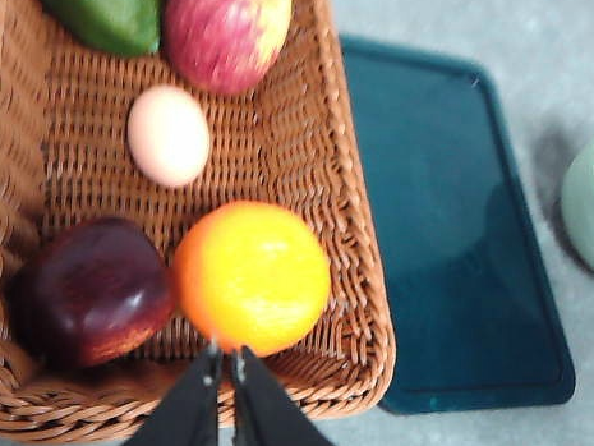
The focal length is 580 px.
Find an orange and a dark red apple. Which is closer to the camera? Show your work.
Orange: at (251, 265), depth ≈ 26.1 cm
Dark red apple: at (92, 297), depth ≈ 23.2 cm
Compare the depths: 23.2 < 26.1
Closer: dark red apple
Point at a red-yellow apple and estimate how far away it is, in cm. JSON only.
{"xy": [229, 9], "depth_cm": 30.3}
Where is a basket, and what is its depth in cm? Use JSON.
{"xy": [46, 161], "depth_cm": 30.8}
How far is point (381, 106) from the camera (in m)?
0.43
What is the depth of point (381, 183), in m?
0.40
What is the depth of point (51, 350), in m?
0.24
